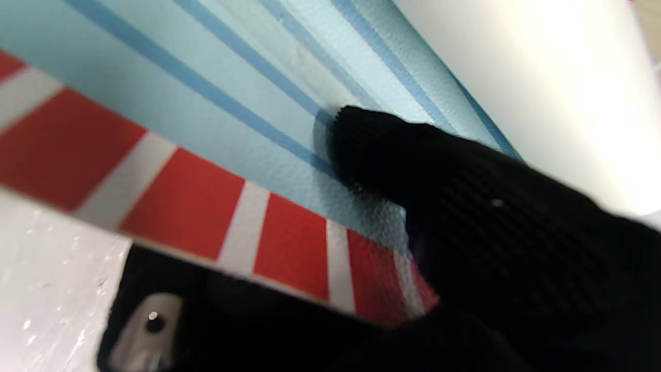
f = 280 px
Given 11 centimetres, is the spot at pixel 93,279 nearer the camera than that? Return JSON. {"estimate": false}
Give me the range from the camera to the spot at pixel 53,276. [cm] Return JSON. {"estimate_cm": 13.4}
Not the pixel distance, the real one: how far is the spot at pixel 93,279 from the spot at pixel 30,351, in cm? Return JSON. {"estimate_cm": 3.8}
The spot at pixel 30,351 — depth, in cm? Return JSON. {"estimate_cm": 12.9}
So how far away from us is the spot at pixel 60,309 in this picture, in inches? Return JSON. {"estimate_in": 5.5}
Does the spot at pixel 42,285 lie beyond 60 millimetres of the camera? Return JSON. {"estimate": true}
